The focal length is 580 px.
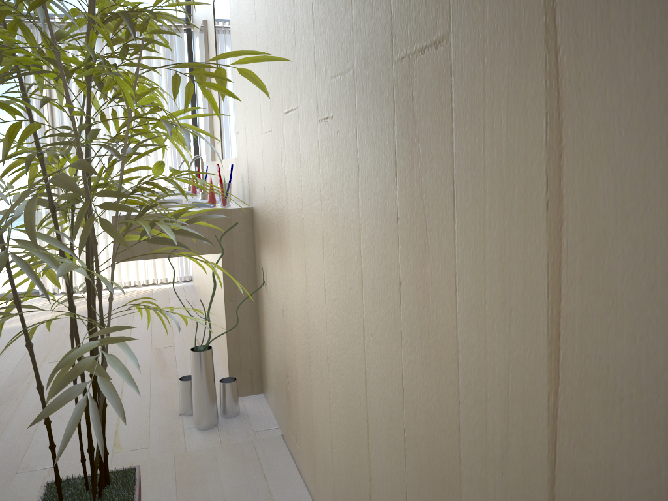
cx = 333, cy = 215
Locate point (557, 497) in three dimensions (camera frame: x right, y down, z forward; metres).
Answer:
(0.23, 0.28, 0.58)

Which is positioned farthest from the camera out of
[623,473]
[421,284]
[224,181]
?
[224,181]

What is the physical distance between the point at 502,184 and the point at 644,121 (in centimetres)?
20

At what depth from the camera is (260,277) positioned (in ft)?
7.38

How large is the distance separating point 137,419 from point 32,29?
10.9 feet

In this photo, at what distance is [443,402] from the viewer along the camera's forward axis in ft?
2.65

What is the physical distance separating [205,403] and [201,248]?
0.58 metres

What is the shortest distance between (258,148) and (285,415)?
94 centimetres

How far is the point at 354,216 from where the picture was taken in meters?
1.12

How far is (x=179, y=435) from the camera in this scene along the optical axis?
6.72 feet

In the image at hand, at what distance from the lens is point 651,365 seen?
46 cm

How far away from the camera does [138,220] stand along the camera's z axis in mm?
1054

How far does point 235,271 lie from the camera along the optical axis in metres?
2.32

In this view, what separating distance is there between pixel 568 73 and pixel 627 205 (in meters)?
0.14

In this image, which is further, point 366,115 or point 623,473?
point 366,115

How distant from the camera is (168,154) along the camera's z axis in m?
4.62

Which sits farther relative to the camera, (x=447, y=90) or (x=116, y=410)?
(x=116, y=410)

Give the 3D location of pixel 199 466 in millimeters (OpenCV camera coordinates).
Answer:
(-427, 793, 1829)

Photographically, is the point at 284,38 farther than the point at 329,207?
Yes

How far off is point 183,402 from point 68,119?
2.99 meters

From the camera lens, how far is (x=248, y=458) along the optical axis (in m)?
1.87

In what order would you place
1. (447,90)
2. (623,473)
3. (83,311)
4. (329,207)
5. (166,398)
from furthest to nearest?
(83,311) → (166,398) → (329,207) → (447,90) → (623,473)

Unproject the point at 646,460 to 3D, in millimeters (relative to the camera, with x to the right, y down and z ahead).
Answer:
(253, 198, 468)
